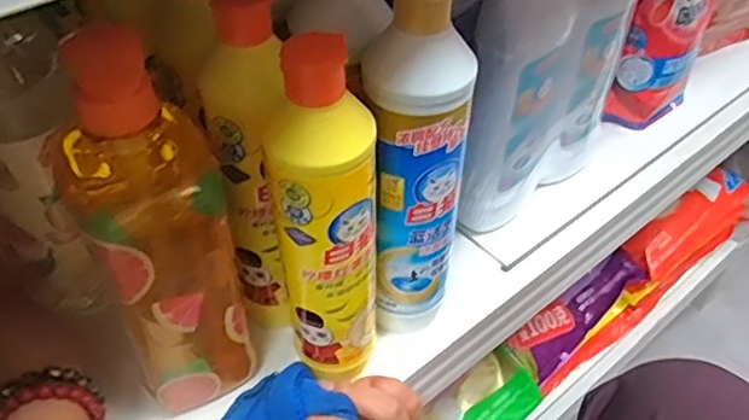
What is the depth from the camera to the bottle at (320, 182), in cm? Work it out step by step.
Edges: (324, 32), (320, 374)
Real size across the view ≈ 18.3 cm
Apparent size = sqrt((324 - 320)^2 + (374 - 32)^2) = 342 px
Focal length ≈ 690 px
Distance = focal length * real size / apparent size = 690 * 18.3 / 342 = 36.9 cm
